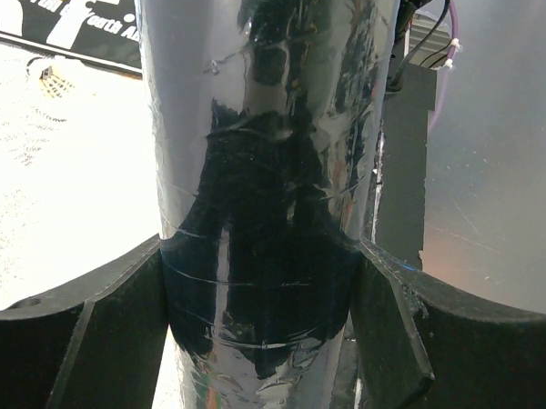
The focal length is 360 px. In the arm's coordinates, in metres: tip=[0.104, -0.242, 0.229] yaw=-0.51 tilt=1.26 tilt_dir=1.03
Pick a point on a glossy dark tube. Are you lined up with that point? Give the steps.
Glossy dark tube: pixel (265, 64)
Spot straight below the gripper: (261, 237)
Offset right in the image ≈ -0.008 m
Offset up in the image ≈ 0.013 m
Image right, in the arm's axes = (cos(yaw), sin(yaw)) = (cos(-0.51), sin(-0.51)) = (0.873, -0.488)
Image up, in the arm's axes = (-sin(yaw), cos(yaw)) = (0.488, 0.873)
Move = offset right * image right + offset up * image up = -0.008 * (0.873, -0.488) + 0.013 * (0.488, 0.873) = (-0.001, 0.015) m
Goal = tip + move = (0.104, -0.242) + (-0.001, 0.015) = (0.103, -0.227) m
Distance to move = sqrt((-0.001)^2 + 0.015^2) = 0.015 m
Lined up (within 0.02 m)? 0.015 < 0.02, so yes
